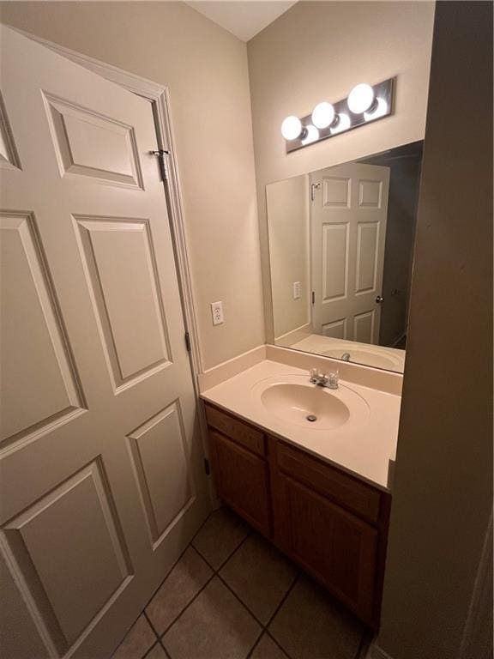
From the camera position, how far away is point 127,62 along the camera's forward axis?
0.89 meters

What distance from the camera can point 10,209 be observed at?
0.64 metres

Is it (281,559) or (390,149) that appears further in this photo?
(281,559)

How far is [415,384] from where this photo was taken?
60 centimetres

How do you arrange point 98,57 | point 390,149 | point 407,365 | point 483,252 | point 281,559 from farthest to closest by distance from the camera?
1. point 281,559
2. point 390,149
3. point 98,57
4. point 407,365
5. point 483,252

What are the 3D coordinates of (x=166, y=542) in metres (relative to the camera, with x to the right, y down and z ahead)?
(-0.37, 0.98, 1.21)

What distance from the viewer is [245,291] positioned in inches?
57.3

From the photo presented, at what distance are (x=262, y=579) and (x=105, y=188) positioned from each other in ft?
5.60

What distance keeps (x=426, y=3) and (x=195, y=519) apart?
2.26 metres

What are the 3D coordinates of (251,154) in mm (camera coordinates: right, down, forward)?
(25, -910, 1367)

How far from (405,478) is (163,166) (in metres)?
1.29

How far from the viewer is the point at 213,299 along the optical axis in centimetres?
130

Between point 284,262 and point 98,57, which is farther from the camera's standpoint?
point 284,262

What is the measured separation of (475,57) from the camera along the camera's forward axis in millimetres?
413

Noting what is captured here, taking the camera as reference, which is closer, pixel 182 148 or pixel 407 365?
pixel 407 365

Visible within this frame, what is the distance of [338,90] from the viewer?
3.43 feet

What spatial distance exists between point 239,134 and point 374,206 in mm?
741

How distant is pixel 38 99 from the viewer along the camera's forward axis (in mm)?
677

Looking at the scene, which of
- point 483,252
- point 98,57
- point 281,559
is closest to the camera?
point 483,252

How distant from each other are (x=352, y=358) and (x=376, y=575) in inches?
31.7

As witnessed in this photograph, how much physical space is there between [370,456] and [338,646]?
774 mm

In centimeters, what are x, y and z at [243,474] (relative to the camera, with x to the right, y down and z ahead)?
(-2, 68, 124)

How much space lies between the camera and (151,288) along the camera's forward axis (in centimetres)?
102
